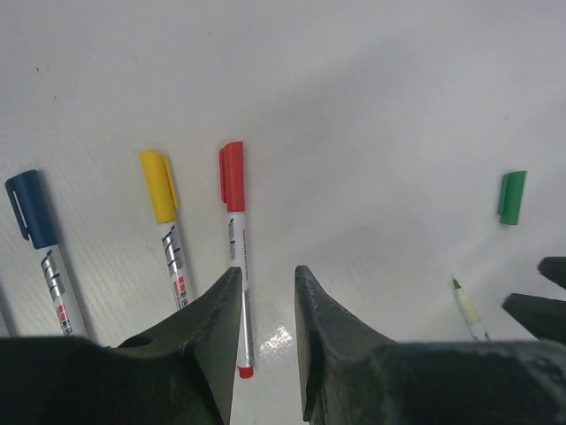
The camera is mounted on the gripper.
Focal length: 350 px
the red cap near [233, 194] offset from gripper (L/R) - 2.3 cm left.
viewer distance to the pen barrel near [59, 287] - 18.1 cm.
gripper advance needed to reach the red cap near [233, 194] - 6.5 cm.
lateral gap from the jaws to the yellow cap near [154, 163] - 6.6 cm left.
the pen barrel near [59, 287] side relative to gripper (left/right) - Left.
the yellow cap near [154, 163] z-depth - 19.2 cm.
